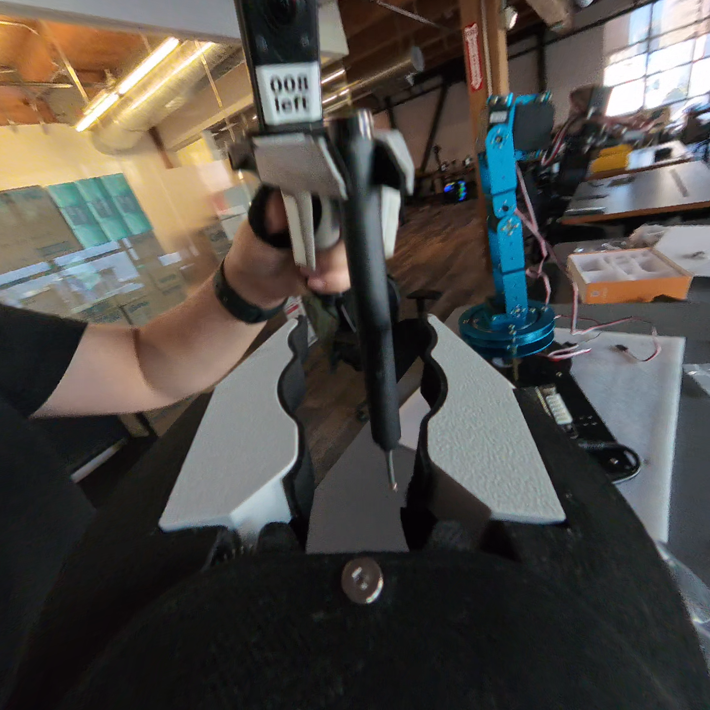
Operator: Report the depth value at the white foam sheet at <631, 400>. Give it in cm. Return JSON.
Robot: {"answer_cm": 36.3}
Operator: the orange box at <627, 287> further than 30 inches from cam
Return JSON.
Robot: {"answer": true}
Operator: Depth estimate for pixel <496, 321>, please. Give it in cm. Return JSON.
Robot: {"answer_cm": 42.8}
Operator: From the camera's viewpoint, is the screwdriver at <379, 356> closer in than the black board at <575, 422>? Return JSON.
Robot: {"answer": true}
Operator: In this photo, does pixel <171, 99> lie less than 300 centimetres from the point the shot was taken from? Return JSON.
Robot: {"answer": false}
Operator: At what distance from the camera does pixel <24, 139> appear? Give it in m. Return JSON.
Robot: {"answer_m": 3.798}
